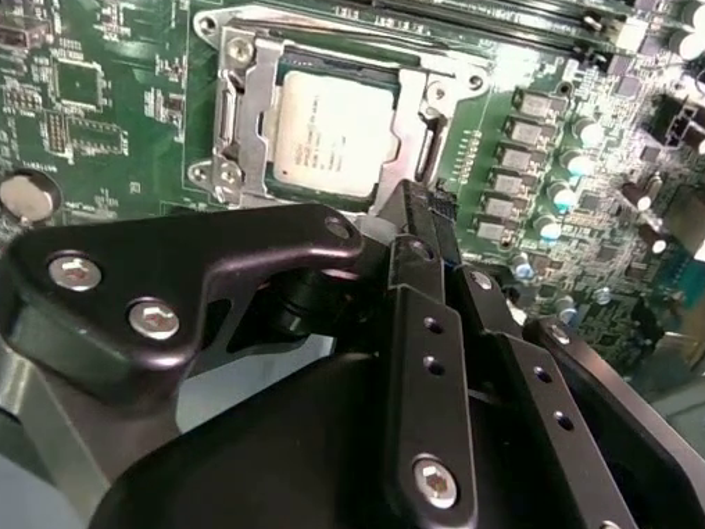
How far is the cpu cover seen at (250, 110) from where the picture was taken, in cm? 19.3 centimetres.
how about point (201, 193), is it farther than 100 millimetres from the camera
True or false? True.
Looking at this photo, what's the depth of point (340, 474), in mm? 69 millimetres.
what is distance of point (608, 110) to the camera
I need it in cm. 19.3 centimetres.
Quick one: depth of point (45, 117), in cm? 20.7 centimetres.
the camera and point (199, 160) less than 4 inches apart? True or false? False.
